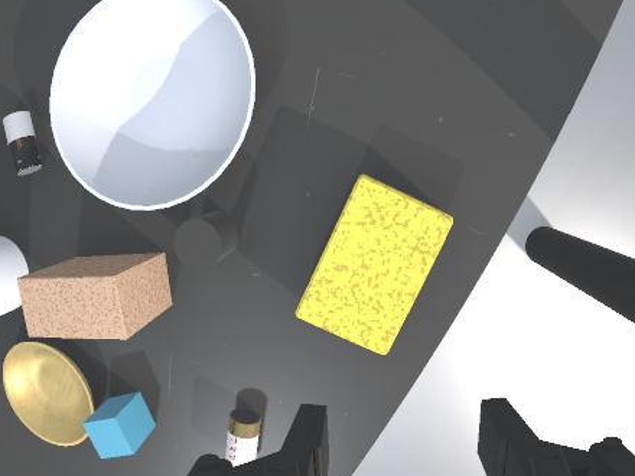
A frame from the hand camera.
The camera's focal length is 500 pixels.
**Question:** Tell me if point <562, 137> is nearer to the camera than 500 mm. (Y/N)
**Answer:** N

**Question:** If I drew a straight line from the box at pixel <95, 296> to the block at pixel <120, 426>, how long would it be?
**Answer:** 127 mm

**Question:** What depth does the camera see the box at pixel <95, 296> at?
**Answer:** 309 mm

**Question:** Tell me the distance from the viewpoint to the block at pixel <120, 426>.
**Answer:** 366 mm

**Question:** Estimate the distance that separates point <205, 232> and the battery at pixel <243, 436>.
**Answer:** 172 mm

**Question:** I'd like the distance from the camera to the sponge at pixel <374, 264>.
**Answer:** 334 mm

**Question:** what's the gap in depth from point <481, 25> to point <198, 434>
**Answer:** 75 mm

